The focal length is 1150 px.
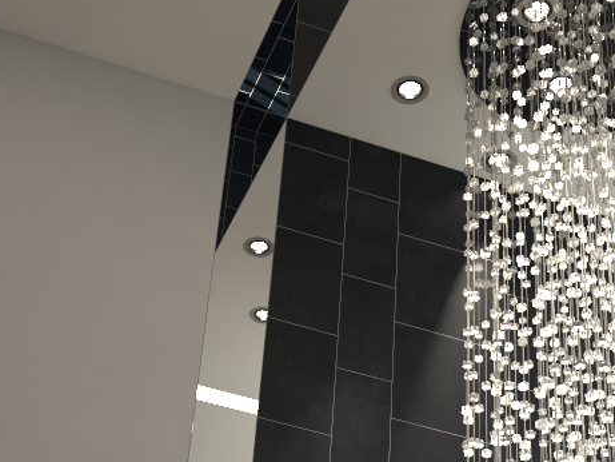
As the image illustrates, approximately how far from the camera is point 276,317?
18.3 feet

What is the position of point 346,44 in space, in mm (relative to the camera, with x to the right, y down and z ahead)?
(175, -882, 5999)

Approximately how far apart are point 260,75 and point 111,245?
1.28 m

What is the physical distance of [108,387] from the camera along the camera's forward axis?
5013mm

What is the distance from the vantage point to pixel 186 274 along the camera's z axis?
5536 millimetres

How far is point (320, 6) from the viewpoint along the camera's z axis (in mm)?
5827

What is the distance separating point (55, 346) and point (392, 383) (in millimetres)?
1653

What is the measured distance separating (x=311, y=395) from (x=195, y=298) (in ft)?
2.35

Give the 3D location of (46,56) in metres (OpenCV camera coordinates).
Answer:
(-1.33, -0.87, 6.01)

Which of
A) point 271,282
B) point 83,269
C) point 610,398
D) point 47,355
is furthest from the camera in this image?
point 271,282

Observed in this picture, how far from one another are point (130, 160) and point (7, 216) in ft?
2.44

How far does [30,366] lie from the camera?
4927 millimetres

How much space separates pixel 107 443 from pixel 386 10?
8.09ft

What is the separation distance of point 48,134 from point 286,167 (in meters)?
1.24

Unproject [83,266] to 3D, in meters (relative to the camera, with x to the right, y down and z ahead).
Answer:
(-1.04, 0.16, 5.34)

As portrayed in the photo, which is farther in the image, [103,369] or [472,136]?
[472,136]

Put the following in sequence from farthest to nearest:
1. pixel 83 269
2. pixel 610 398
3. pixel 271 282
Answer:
pixel 271 282 → pixel 83 269 → pixel 610 398

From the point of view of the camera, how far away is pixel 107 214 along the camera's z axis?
18.3ft

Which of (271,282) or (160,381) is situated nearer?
(160,381)

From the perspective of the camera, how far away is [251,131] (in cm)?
623

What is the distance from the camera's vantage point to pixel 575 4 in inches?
216

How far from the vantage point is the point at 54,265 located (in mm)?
5286

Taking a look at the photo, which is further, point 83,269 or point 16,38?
point 16,38
